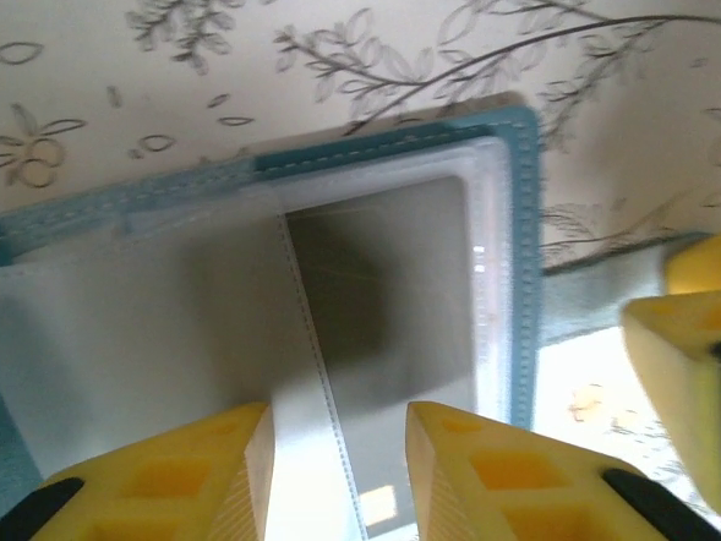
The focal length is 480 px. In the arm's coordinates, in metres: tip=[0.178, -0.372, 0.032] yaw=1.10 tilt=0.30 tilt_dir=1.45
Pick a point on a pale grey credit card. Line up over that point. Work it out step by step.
Pale grey credit card: at (393, 282)
Where the gripper would land: (324, 383)
Offset right in the image: about 0.015 m
Offset up in the image: about 0.022 m
Image right, in the arm's axes = (cos(yaw), sin(yaw)) = (cos(1.10), sin(1.10)) = (0.454, 0.891)
Image up, in the arm's axes = (-sin(yaw), cos(yaw)) = (-0.891, 0.454)
Move = offset right * image right + offset up * image up = 0.015 * (0.454, 0.891) + 0.022 * (-0.891, 0.454) = (-0.013, 0.023) m
New position = tip + move = (0.178, -0.372) + (-0.013, 0.023) = (0.165, -0.349) m
Length of the move = sqrt((-0.013)^2 + 0.023^2) = 0.026 m
Lined up before the move (within 0.02 m)? 0.026 >= 0.02, so no
